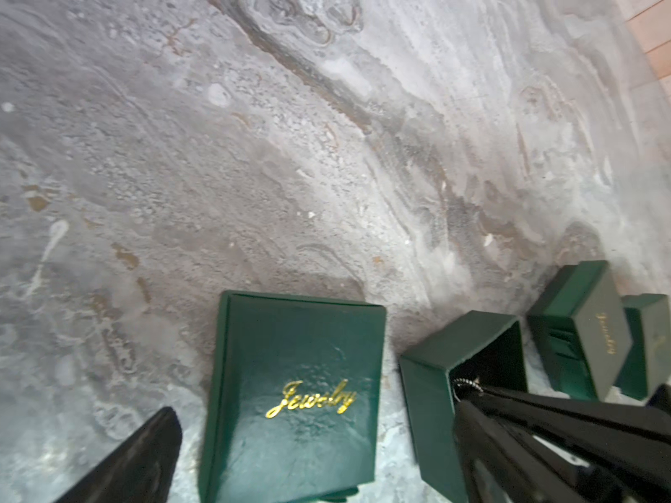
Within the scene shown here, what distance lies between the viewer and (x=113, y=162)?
0.109 meters

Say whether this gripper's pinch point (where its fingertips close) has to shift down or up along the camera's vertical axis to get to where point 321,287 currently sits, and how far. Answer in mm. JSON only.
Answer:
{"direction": "up", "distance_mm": 33}

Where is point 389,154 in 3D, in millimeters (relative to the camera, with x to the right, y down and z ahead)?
(34, -58, 185)

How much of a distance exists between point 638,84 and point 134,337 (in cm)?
63.5

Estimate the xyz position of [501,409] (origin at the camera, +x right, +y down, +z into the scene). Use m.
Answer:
(0.092, 0.083, 0.163)

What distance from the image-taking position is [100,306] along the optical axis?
0.104 m

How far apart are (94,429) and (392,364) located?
5.90 inches

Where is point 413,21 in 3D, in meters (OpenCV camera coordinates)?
(0.053, -0.149, 0.203)

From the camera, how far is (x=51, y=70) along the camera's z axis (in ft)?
0.331

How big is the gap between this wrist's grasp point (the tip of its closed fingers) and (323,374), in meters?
0.035

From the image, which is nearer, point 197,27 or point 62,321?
point 62,321

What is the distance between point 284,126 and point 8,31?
107 mm

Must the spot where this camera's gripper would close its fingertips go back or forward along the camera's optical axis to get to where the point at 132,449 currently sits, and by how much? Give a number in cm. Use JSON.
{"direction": "back", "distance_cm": 2.5}

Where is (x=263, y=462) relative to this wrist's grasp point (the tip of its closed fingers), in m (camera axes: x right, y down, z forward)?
(-0.023, 0.029, 0.018)

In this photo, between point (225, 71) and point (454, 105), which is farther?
point (454, 105)

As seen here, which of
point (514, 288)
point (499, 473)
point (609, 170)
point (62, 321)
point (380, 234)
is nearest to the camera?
point (499, 473)

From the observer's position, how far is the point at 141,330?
11.1cm

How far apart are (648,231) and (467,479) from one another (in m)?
0.516

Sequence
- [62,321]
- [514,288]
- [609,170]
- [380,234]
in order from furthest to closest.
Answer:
[609,170]
[514,288]
[380,234]
[62,321]

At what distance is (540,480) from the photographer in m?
0.065

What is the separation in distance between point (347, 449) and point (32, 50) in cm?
20.1

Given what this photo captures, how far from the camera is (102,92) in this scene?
0.357 feet

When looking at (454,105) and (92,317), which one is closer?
(92,317)

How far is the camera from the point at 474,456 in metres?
0.084

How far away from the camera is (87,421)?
3.95 inches

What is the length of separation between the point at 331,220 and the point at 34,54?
0.137m

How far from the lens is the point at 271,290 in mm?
140
